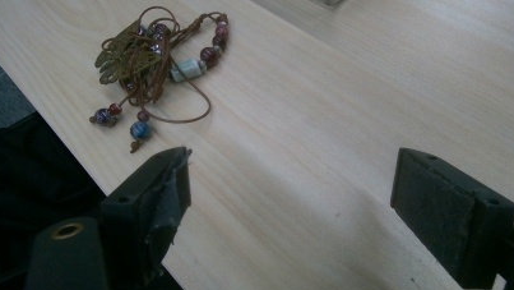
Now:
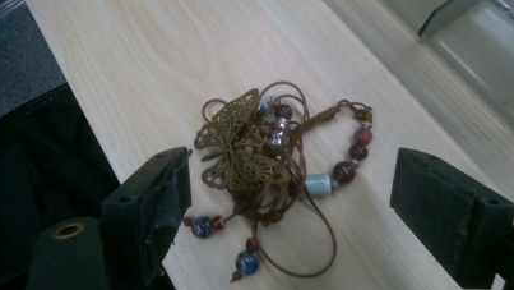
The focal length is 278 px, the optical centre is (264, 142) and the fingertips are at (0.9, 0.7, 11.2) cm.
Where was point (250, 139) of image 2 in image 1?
[135, 48]
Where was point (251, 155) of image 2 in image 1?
[135, 54]
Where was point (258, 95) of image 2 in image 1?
[138, 19]
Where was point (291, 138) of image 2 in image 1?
[168, 43]
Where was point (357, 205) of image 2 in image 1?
[227, 78]
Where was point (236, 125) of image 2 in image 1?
[124, 42]
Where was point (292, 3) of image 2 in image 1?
out of view
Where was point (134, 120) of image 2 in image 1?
[50, 68]
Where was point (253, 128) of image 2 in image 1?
[136, 38]
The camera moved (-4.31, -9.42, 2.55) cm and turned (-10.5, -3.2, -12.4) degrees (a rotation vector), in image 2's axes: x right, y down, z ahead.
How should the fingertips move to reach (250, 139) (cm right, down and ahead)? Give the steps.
Same point in image 1: (135, 48)
Lens distortion: small
With the camera's turn undone = (135, 48) rotated by (10.5, 3.2, 12.4) degrees = (173, -37)
Disparity in y = -37 - 139 = -176 px
Pixels from centre = -37 - 142 = -179 px
Depth = (focal length * move down - pixels from centre * move ahead) / disparity = (278 * (-9.42) - (-179) * 2.55) / (-176) = (-2618.76 - (-456.45)) / (-176) = -2162.31 / (-176) = 12.3 cm
Right of the camera = (x - centre x) * depth / focal length = (250 - 264) * 12.3 / 278 = -0.6 cm
Down from the camera = (y - centre y) * depth / focal length = (139 - 142) * 12.3 / 278 = -0.1 cm
Offset = (right, down, depth) - fingertips = (-0.6, -0.1, 12.3) - (0.9, 0.7, 11.2) = (-1.5, -0.8, 1.1) cm
Would closing now pinch that exact spot? maybe
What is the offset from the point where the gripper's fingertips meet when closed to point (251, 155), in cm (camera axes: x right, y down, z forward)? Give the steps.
Same point in image 1: (135, 54)
Lens distortion: small
With the camera's turn undone = (135, 54) rotated by (10.5, 3.2, 12.4) degrees = (172, -30)
Disparity in y = -30 - 155 = -185 px
Pixels from centre = -30 - 142 = -172 px
Depth = (focal length * move down - pixels from centre * move ahead) / disparity = (278 * (-9.42) - (-172) * 2.55) / (-185) = (-2618.76 - (-438.6)) / (-185) = -2180.16 / (-185) = 11.8 cm
Right of the camera = (x - centre x) * depth / focal length = (251 - 264) * 11.8 / 278 = -0.6 cm
Down from the camera = (y - centre y) * depth / focal length = (155 - 142) * 11.8 / 278 = 0.6 cm
Offset = (right, down, depth) - fingertips = (-0.6, 0.6, 11.8) - (0.9, 0.7, 11.2) = (-1.5, -0.1, 0.6) cm
Would closing now pinch that exact spot? maybe
